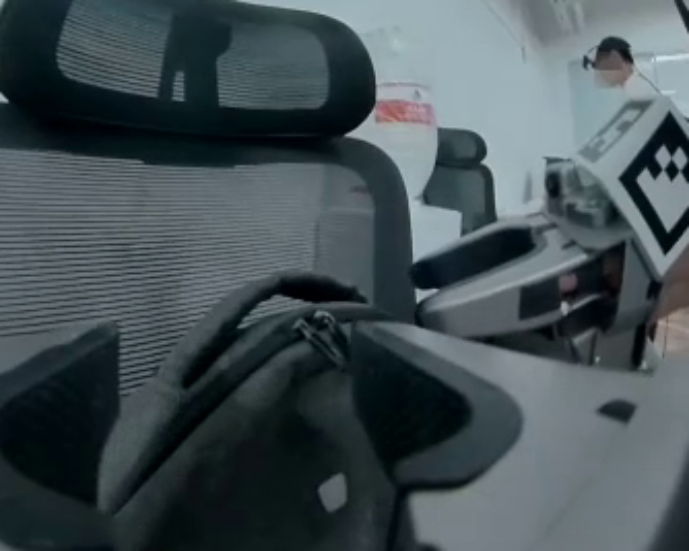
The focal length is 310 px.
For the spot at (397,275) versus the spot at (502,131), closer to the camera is the spot at (397,275).
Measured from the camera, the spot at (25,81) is 11 centimeters away.
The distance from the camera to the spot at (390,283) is 40 centimeters.
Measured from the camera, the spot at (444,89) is 121 centimeters away.
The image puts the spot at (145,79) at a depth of 18 centimeters.
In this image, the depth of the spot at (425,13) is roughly 103 centimeters.
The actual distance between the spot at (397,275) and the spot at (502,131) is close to 180 centimeters.
